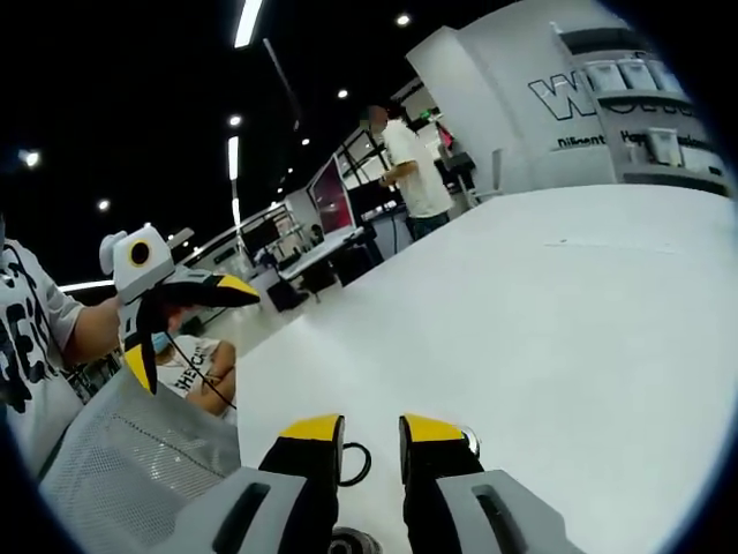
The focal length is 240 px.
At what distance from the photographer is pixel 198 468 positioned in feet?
0.54

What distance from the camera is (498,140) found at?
5.248 feet

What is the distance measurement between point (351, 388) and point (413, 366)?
0.08 meters

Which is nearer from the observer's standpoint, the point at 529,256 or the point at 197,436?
the point at 197,436

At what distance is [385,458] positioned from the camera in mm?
167

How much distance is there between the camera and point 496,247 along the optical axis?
1.487 ft

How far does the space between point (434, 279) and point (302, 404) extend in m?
0.31

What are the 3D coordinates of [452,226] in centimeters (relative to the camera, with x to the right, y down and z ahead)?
(27.4, -23.0, 76.8)

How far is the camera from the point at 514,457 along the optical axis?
11.9 centimetres

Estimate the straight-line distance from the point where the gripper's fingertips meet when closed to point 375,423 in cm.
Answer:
10.2

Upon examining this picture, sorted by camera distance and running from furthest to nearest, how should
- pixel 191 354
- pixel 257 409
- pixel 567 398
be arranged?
pixel 191 354
pixel 257 409
pixel 567 398

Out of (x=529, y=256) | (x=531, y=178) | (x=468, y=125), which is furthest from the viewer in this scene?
(x=468, y=125)

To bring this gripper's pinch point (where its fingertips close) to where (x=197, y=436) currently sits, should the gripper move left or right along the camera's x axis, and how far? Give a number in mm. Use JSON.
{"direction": "left", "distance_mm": 221}

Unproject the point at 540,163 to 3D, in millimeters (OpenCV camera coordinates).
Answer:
(1235, -964, 1272)

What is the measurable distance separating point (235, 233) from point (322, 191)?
14.558ft

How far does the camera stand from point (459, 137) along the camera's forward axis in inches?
73.83

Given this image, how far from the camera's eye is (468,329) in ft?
0.90

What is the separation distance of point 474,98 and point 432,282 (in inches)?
86.46

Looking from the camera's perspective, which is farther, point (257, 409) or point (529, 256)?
point (529, 256)

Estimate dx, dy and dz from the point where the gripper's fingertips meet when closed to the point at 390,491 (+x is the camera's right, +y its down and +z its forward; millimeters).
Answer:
(10, 83, 12)

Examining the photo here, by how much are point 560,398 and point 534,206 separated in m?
0.69

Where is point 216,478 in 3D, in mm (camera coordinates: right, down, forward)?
(-171, 202, 171)

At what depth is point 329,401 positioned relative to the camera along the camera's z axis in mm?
266

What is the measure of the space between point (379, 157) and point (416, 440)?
423.9 cm

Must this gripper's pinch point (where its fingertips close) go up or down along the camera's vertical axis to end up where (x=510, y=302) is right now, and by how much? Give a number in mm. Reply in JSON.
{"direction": "up", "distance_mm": 52}

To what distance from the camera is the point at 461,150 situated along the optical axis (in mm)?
1938

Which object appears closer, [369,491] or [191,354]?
[369,491]
